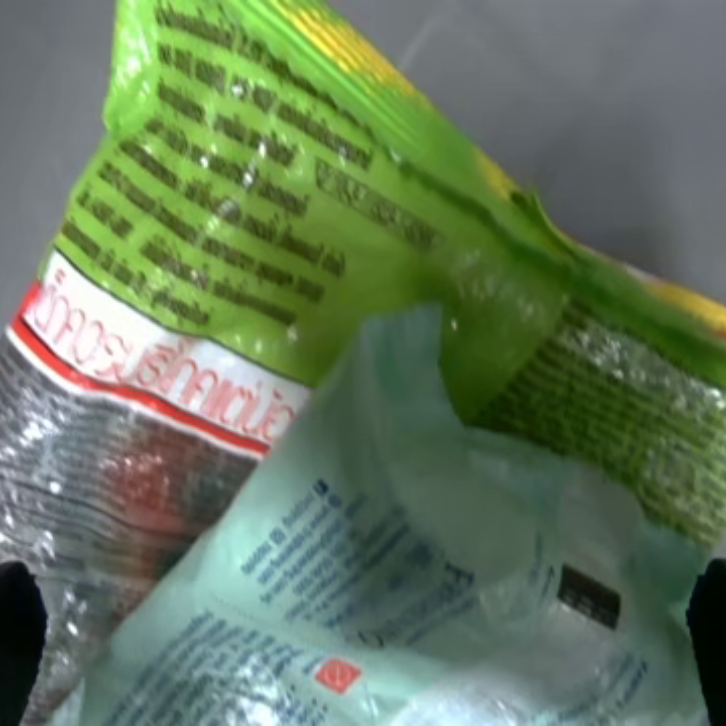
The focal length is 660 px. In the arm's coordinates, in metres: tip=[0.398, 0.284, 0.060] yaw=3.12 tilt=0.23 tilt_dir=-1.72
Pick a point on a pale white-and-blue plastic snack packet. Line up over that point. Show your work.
Pale white-and-blue plastic snack packet: at (430, 581)
Spot straight below the gripper: (364, 597)
Error right in the image ≈ 0.009 m
Error up in the image ≈ 0.008 m
Image right, in the arm's axes = (cos(yaw), sin(yaw)) = (cos(3.12), sin(3.12)) = (-1.000, 0.022)
Image up, in the arm's axes = (-sin(yaw), cos(yaw)) = (-0.022, -1.000)
Move = error right · image right + error up · image up = 0.009 · (-1.000, 0.022) + 0.008 · (-0.022, -1.000) = (-0.009, -0.008) m
Goal = tip + move = (0.398, 0.284) + (-0.009, -0.008) = (0.389, 0.276) m
Distance to move = √((-0.009)² + (-0.008)²) = 0.012 m
Lined up to begin with (within 0.02 m)? 0.012 < 0.02, so yes
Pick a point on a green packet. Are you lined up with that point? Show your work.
Green packet: at (372, 234)
Spot straight below the gripper: (364, 597)
Error right in the image ≈ 0.001 m
Error up in the image ≈ 0.051 m
Image right, in the arm's axes = (cos(yaw), sin(yaw)) = (cos(3.12), sin(3.12)) = (-1.000, 0.022)
Image up, in the arm's axes = (-sin(yaw), cos(yaw)) = (-0.022, -1.000)
Move = error right · image right + error up · image up = 0.001 · (-1.000, 0.022) + 0.051 · (-0.022, -1.000) = (-0.002, -0.051) m
Goal = tip + move = (0.398, 0.284) + (-0.002, -0.051) = (0.396, 0.233) m
Distance to move = √((-0.002)² + (-0.051)²) = 0.051 m
Lined up (within 0.02 m)? 0.051 ≥ 0.02, so no
